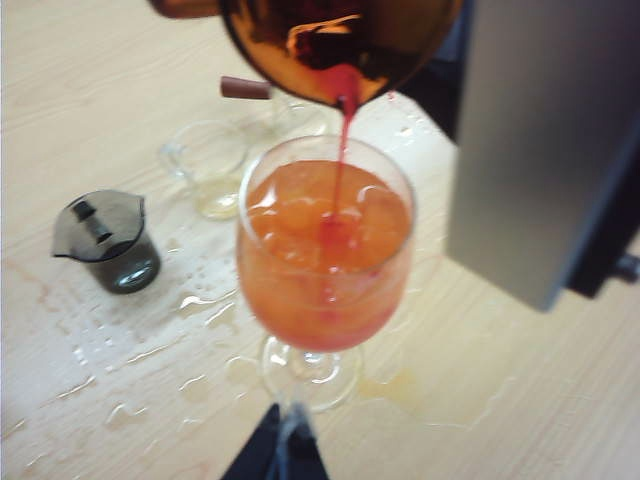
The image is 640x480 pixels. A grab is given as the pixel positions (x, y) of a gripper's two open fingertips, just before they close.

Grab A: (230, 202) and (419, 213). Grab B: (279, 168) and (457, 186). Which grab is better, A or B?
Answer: A

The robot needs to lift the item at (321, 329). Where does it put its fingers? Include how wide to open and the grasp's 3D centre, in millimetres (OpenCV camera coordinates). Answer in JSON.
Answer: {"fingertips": [[223, 249], [422, 273]], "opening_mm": 89, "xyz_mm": [-2, 9, 203]}

